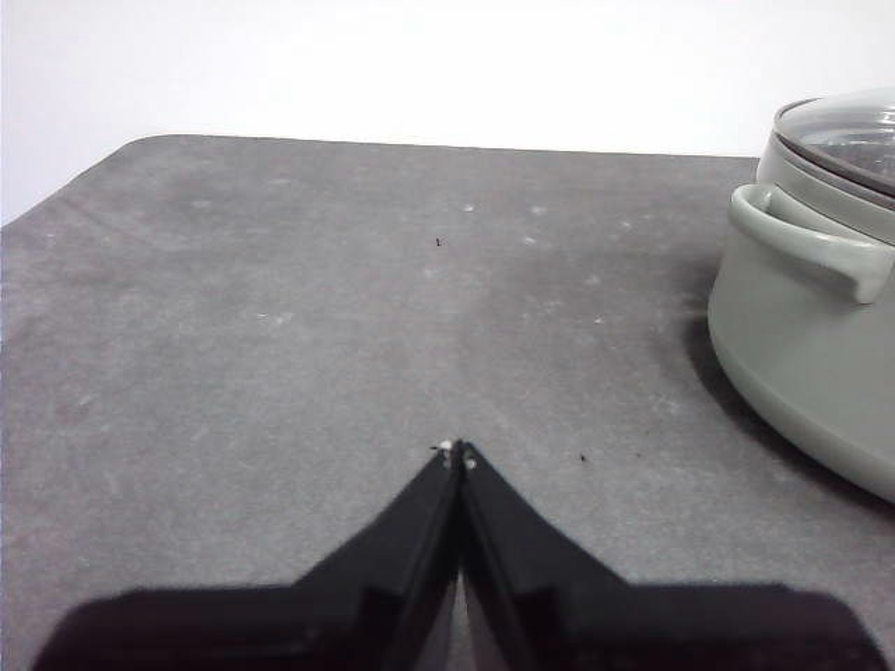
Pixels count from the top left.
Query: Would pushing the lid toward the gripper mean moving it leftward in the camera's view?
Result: yes
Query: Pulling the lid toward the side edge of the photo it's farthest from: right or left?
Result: left
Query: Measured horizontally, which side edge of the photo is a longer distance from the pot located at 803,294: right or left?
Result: left
